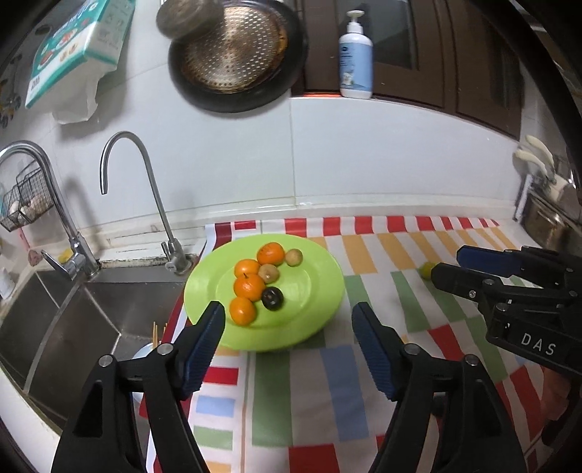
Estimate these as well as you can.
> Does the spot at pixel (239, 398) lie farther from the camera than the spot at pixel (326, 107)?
no
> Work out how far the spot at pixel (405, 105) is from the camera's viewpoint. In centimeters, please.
Seen from the camera, the spot at pixel (405, 105) lies at a depth of 31.6 centimeters.
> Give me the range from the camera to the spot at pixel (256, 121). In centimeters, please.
The spot at pixel (256, 121) is at a depth of 33.3 centimeters.
